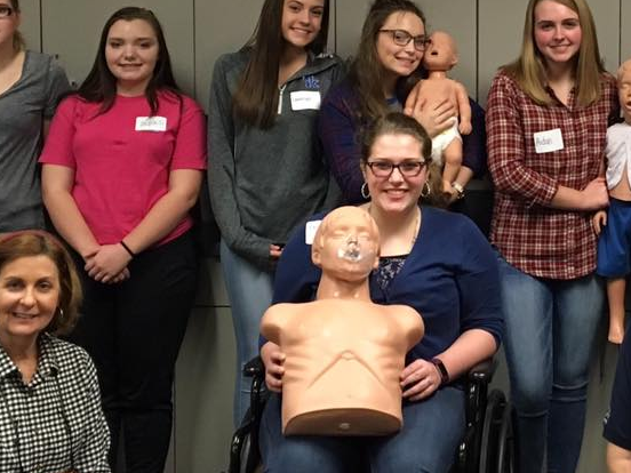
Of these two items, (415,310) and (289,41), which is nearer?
(415,310)

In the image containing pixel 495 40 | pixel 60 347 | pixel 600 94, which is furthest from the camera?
pixel 495 40

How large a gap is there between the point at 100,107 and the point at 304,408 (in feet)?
5.37

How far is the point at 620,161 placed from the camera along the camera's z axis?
375 centimetres

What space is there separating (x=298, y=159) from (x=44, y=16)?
122 centimetres

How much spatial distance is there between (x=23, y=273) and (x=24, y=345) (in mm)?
159

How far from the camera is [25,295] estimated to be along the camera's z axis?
294 centimetres

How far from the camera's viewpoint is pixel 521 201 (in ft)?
12.5

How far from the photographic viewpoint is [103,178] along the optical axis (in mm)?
4211

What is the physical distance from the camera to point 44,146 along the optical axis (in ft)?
14.3

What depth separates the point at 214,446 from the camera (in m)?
4.44

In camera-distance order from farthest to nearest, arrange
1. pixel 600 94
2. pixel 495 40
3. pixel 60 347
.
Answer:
pixel 495 40, pixel 600 94, pixel 60 347

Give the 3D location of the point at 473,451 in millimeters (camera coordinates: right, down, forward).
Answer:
(357, 489, 3126)

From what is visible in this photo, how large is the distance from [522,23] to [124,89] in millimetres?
1295

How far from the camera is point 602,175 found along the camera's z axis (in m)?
3.79

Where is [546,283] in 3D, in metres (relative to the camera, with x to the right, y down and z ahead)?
(0.65, 0.13, 3.84)

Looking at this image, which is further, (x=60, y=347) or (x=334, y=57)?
(x=334, y=57)

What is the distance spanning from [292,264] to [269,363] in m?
0.29

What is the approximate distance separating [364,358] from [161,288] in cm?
139

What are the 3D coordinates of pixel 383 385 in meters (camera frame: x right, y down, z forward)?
(0.14, 0.31, 2.91)

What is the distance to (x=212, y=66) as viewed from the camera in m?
4.72

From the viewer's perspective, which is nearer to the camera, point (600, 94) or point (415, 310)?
point (415, 310)

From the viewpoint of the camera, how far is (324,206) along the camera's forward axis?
4169mm
